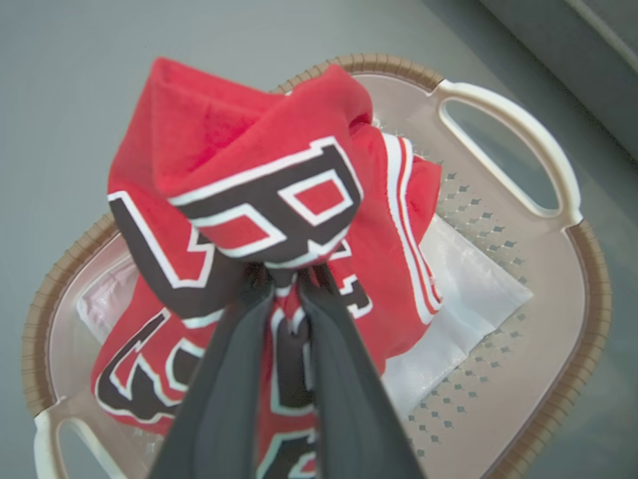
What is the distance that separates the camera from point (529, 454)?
0.177 metres

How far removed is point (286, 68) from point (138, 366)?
0.342 metres

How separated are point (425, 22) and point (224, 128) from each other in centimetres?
43.4

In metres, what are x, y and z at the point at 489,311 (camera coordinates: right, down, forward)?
(0.124, 0.052, 0.253)

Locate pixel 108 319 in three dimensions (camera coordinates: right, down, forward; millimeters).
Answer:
(-124, 48, 179)

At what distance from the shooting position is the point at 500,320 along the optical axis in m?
0.249

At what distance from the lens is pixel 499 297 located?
25.4cm

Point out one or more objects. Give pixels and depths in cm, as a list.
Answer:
- basket [588,299]: 20.2 cm
- thin white liner sheet [463,299]: 25.8 cm
- jersey [250,186]: 6.5 cm

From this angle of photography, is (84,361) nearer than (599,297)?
Yes

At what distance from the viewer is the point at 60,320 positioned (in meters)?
0.155

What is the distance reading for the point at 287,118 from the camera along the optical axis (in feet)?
0.234

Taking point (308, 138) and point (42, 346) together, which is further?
point (42, 346)

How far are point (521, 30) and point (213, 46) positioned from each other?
0.330 m

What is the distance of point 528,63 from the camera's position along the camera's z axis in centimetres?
41.1

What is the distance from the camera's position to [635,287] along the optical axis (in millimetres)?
381

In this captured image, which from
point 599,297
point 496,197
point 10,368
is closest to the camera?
point 599,297

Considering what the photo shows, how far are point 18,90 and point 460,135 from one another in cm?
43.4

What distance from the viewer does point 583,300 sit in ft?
0.668
